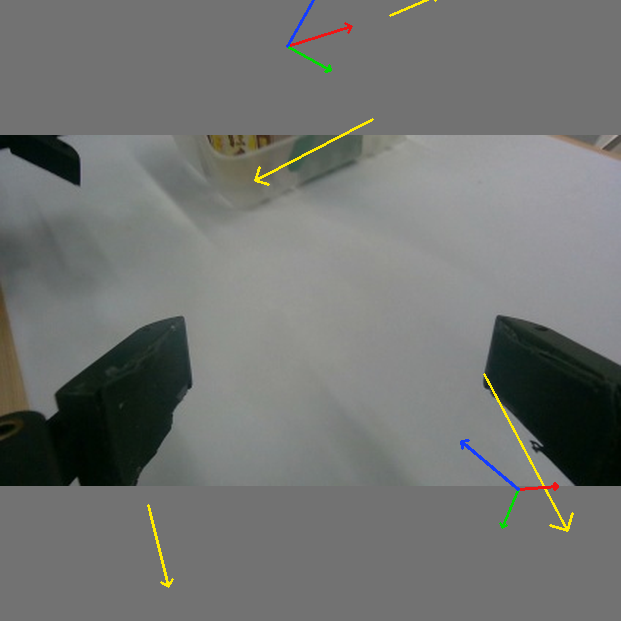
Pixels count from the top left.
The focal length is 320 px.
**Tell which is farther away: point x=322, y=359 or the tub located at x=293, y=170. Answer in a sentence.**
For point x=322, y=359 versus the tub located at x=293, y=170, the deeper object is the tub located at x=293, y=170.

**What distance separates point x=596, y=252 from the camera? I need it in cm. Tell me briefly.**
Point x=596, y=252 appears at a camera distance of 23.1 centimetres.

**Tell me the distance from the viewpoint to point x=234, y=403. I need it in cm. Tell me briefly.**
The distance between the lens and point x=234, y=403 is 17.1 centimetres.

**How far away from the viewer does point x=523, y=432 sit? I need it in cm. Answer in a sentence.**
Seen from the camera, point x=523, y=432 lies at a depth of 15.7 centimetres.

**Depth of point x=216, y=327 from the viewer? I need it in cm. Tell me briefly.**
Point x=216, y=327 has a depth from the camera of 20.1 centimetres.

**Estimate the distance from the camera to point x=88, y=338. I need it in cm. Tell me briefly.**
Looking through the camera, point x=88, y=338 is about 19.8 centimetres away.

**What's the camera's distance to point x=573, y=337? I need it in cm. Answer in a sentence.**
In this image, the depth of point x=573, y=337 is roughly 18.8 centimetres.

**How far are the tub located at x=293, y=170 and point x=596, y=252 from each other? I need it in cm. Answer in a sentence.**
The tub located at x=293, y=170 and point x=596, y=252 sit about 23.9 centimetres from each other.

